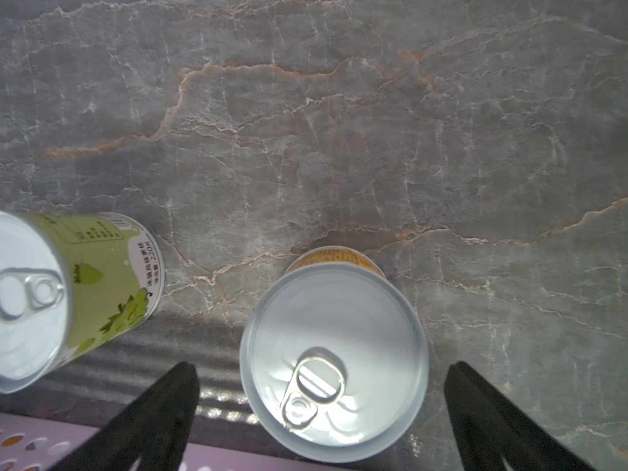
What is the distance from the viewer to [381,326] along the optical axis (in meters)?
0.10

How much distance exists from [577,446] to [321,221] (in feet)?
0.65

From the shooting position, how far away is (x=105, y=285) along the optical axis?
133 millimetres

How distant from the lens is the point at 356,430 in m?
0.11

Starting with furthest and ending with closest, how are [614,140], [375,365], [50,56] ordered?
1. [50,56]
2. [614,140]
3. [375,365]

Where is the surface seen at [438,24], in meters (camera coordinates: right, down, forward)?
(0.073, -0.116, 0.151)

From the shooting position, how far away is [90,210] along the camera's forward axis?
17.6 centimetres

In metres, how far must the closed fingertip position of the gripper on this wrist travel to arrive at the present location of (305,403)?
0.02

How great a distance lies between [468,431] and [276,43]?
0.645 feet

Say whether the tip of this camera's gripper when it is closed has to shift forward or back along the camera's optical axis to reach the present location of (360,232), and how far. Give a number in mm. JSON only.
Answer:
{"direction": "forward", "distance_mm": 65}

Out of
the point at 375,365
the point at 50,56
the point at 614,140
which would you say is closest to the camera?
the point at 375,365

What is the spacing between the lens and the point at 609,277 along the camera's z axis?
15.1 cm

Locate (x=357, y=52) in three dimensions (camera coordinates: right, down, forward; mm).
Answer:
(26, -102, 156)

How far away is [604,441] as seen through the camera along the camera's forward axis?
157 mm

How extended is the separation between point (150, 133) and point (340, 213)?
130mm

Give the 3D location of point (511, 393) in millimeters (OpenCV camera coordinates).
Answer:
(120, 89, 160)

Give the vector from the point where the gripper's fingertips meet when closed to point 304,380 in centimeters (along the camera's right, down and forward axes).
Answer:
(-0.6, 0.6, 1.1)

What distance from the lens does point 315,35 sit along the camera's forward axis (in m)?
0.16

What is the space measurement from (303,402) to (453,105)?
0.544ft

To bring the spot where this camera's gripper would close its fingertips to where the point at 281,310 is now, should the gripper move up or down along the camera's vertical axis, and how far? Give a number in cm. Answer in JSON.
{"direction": "up", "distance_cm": 2.1}

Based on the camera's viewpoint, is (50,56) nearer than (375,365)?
No

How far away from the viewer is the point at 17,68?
173 mm

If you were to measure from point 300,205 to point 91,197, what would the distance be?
0.453ft

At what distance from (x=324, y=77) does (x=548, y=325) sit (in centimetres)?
19.3

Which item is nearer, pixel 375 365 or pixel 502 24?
pixel 375 365

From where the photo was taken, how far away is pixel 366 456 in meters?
0.10

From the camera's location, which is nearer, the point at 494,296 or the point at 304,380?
the point at 304,380
